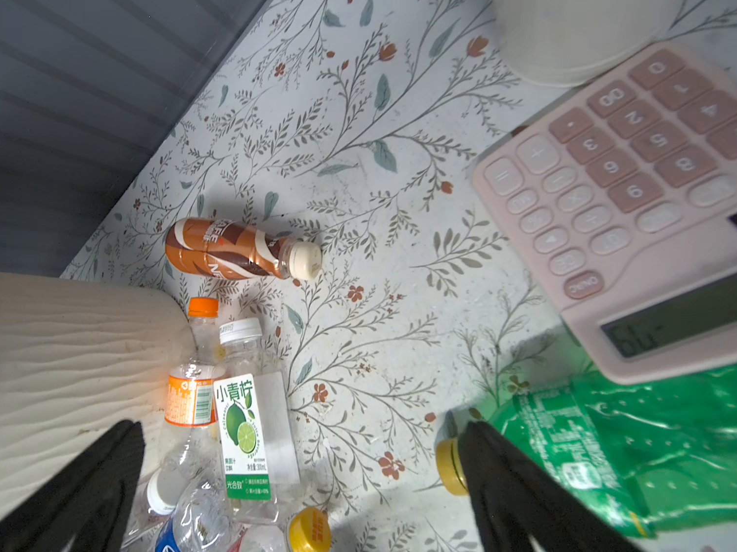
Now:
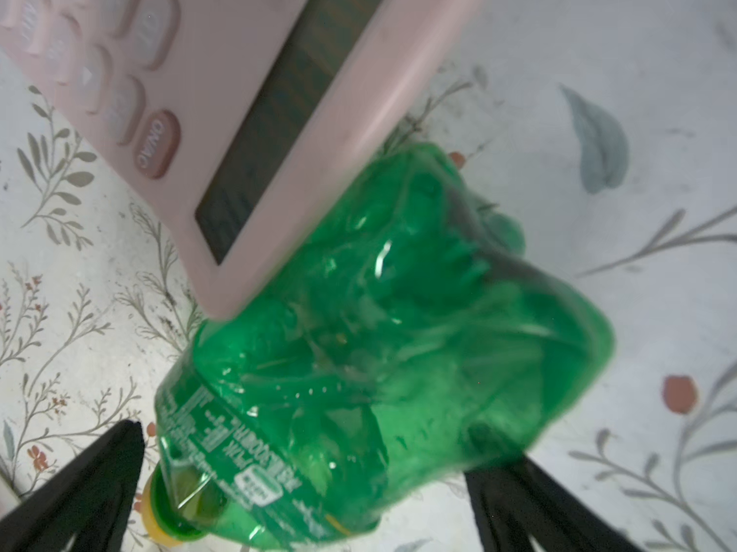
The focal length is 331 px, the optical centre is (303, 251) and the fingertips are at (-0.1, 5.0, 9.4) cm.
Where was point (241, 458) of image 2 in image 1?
[580, 454]
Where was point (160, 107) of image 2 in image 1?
[596, 272]
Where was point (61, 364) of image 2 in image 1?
[383, 347]
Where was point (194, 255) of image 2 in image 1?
[599, 345]
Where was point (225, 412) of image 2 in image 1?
[584, 425]
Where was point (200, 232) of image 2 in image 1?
[606, 337]
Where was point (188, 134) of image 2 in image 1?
[609, 291]
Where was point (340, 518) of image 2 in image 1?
[641, 518]
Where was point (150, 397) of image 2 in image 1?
[445, 397]
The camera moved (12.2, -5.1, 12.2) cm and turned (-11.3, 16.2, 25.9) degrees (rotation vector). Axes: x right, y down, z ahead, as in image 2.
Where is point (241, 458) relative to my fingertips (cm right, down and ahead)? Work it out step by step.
Match in image 1: (580, 454)
Lens distortion: small
With the camera's turn undone = (580, 454) rotated by (11.3, -16.2, -25.9) degrees = (472, 260)
Shift in x = 472 - 241 = 231 px
Pixels from centre = 472 - 303 = 169 px
Depth = (focal length × move right - pixels from centre × move ahead) / shift = (331 × 12.2 - 169 × 12.2) / 231 = (4038.2 - 2061.8) / 231 = 1976.4 / 231 = 8.6 cm
Right of the camera ≈ -1.6 cm
Down from the camera ≈ 5.0 cm
Offset = (right, down, depth) - fingertips = (-1.6, 5.0, 8.6) - (-0.1, 5.0, 9.4) = (-1.5, 0.0, -0.8) cm
Would the fingertips close on that exact spot? yes
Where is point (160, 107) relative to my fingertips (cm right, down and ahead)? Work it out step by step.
Match in image 1: (596, 272)
Lens distortion: small
With the camera's turn undone = (596, 272) rotated by (11.3, -16.2, -25.9) degrees = (440, 116)
Shift in x = 440 - 160 = 280 px
Pixels from centre = 440 - 303 = 137 px
Depth = (focal length × move right - pixels from centre × move ahead) / shift = (331 × 12.2 - 137 × 12.2) / 280 = (4038.2 - 1671.4) / 280 = 2366.8 / 280 = 8.5 cm
Right of the camera ≈ -3.6 cm
Down from the camera ≈ -3.5 cm
Offset = (right, down, depth) - fingertips = (-3.6, -3.5, 8.5) - (-0.1, 5.0, 9.4) = (-3.5, -8.5, -0.9) cm
Would the fingertips close on that exact spot? no
